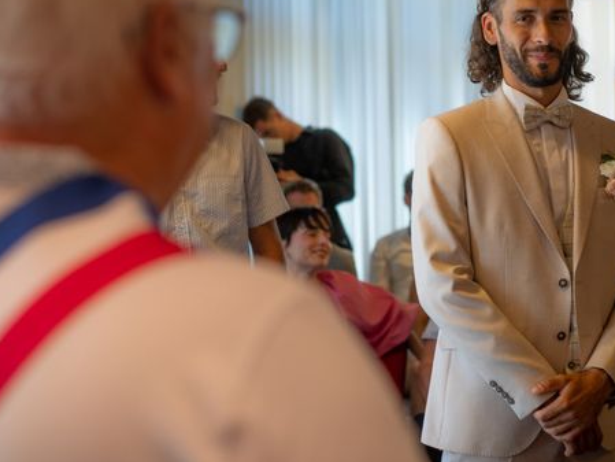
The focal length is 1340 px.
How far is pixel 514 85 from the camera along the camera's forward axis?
3.07 metres

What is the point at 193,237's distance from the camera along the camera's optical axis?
328 cm

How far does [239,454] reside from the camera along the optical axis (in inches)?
32.2

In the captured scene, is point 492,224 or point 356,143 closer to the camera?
point 492,224

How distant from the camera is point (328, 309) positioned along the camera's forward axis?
2.96ft

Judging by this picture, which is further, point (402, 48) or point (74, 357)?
point (402, 48)

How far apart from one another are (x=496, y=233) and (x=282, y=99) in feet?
22.2

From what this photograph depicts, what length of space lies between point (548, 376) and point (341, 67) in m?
7.88

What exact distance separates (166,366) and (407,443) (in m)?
0.18

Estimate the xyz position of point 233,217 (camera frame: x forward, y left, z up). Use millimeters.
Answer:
(3357, 185, 34)

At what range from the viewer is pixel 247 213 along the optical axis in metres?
3.42

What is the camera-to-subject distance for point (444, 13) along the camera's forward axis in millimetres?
12733

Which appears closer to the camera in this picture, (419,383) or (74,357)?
(74,357)

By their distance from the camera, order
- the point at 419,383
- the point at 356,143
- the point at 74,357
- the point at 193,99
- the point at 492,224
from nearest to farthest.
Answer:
the point at 74,357 → the point at 193,99 → the point at 492,224 → the point at 419,383 → the point at 356,143

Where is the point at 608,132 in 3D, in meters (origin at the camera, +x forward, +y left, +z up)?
(3.10, -0.70, 0.23)

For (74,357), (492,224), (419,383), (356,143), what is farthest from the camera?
(356,143)

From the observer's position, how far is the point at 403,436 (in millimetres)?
903

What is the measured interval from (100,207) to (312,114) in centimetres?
921

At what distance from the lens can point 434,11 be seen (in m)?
12.5

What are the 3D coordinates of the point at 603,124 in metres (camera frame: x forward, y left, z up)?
(3.11, -0.69, 0.25)

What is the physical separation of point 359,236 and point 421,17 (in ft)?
8.14

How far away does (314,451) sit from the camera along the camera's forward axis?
837 millimetres

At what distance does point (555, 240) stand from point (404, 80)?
9.08m
